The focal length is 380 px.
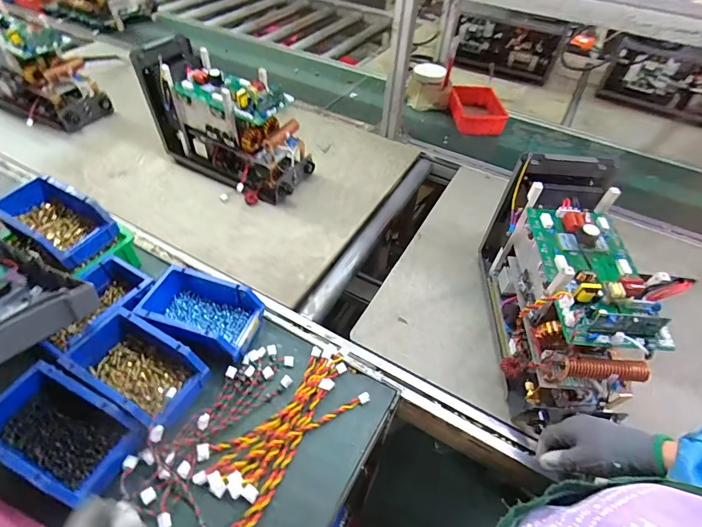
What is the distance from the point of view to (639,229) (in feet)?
2.822

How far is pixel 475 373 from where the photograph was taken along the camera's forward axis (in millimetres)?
599

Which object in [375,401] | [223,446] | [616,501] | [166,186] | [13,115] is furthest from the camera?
[13,115]

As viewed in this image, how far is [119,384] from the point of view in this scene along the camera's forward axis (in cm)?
52.5

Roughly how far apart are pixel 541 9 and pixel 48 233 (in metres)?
0.961

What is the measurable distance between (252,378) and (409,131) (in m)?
0.793

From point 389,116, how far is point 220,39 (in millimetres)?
745

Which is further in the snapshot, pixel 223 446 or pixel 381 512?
pixel 381 512

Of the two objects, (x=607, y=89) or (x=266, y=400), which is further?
(x=607, y=89)

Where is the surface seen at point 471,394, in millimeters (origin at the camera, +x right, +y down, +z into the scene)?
(185, 201, 587)

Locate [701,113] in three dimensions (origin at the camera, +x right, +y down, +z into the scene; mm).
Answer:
(1070, -457, 1167)

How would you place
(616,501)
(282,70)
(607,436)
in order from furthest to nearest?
(282,70) → (607,436) → (616,501)

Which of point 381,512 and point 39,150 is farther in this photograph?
point 381,512

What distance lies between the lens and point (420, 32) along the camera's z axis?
5.135ft

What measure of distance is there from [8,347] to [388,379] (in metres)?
0.480

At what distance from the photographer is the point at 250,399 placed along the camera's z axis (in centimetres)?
54.1

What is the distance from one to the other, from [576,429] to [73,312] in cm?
63.5

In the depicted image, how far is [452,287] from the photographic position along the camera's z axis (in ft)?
2.371

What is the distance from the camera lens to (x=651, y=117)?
121.1cm

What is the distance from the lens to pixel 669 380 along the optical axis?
612 millimetres

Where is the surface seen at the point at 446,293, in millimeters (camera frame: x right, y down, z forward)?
(178, 56, 714)

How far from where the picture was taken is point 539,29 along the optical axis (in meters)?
1.224

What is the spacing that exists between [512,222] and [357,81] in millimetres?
841
